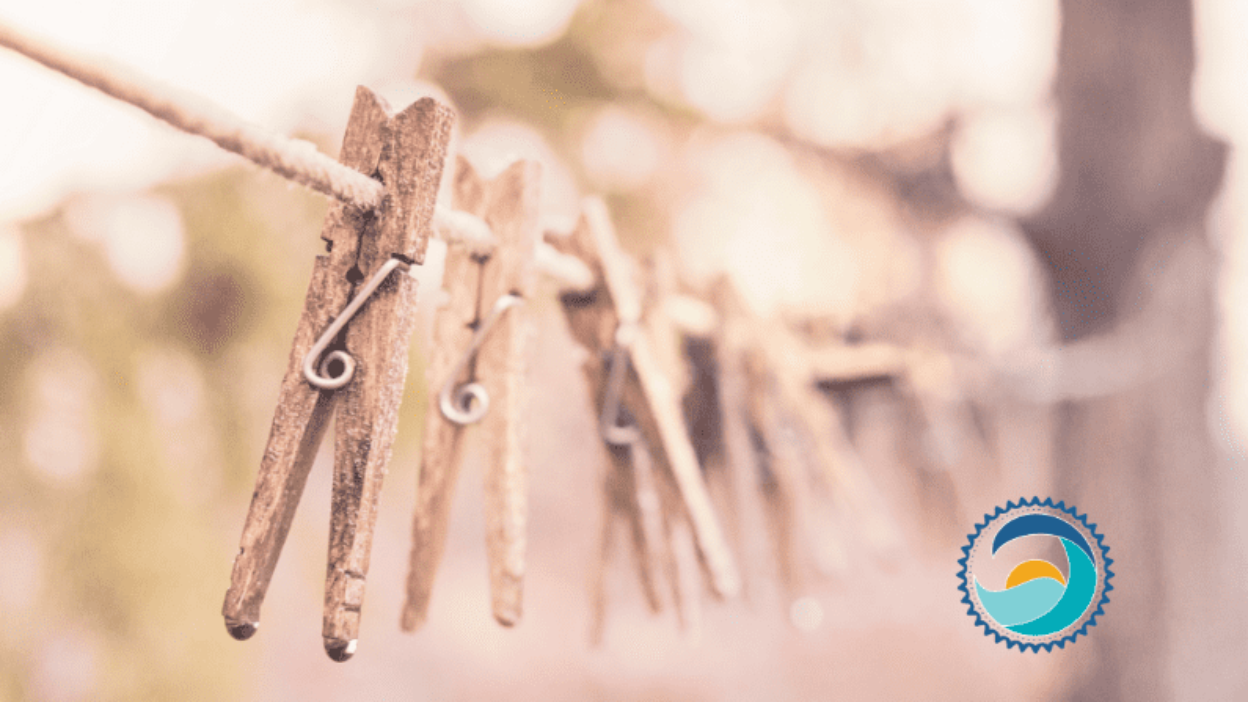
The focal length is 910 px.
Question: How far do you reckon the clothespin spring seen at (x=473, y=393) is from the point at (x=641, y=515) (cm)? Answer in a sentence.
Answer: The direct distance between the clothespin spring seen at (x=473, y=393) and the point at (x=641, y=515) works out to 5.9 cm.

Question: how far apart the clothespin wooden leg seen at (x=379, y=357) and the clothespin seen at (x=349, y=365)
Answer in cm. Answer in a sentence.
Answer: The clothespin wooden leg seen at (x=379, y=357) and the clothespin seen at (x=349, y=365) sit about 0.4 cm from each other.

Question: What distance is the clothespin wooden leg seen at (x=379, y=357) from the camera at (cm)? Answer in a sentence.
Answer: The z-distance from the camera to the clothespin wooden leg seen at (x=379, y=357) is 12.3 cm.

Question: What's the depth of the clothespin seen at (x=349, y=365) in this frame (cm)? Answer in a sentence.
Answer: The estimated depth of the clothespin seen at (x=349, y=365) from the camera is 12.3 cm.

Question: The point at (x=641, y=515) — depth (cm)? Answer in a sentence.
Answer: The z-distance from the camera to the point at (x=641, y=515) is 20.4 cm.

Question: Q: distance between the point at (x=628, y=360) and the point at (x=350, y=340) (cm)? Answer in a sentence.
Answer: Measured in 3D, the distance from the point at (x=628, y=360) to the point at (x=350, y=340) is 8.3 cm.

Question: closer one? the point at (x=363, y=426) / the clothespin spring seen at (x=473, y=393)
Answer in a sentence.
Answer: Between the point at (x=363, y=426) and the clothespin spring seen at (x=473, y=393), the one more in the foreground is the point at (x=363, y=426).

